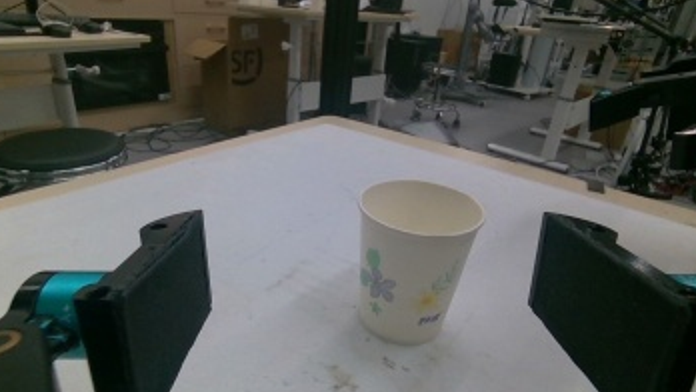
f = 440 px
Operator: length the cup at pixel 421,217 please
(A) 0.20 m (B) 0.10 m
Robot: B
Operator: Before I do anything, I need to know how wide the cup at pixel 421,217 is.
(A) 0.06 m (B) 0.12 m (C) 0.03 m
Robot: A
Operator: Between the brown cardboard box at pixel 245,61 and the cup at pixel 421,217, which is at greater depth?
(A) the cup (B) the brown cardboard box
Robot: B
